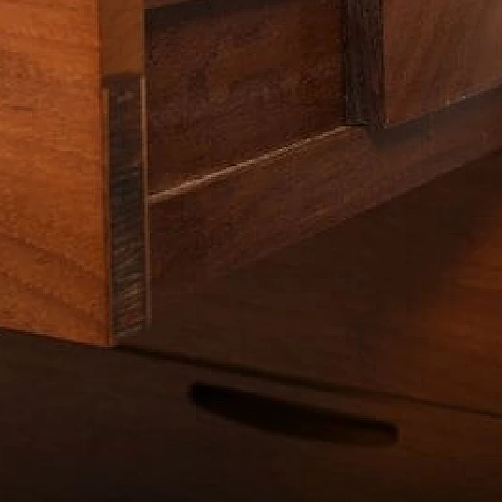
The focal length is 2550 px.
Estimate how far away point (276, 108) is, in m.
0.858
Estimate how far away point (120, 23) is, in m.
0.771
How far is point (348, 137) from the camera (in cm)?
88.4
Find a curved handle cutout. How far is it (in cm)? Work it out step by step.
Pixel: (293, 417)
Opposite edges: (189, 394), (398, 439)
Apparent size = √((398 − 189)² + (439 − 394)²) = 214 px
True size ≈ 9.5 cm
Depth = focal length × true size ÷ apparent size = 2550 × 9.5 ÷ 214 = 113.2 cm
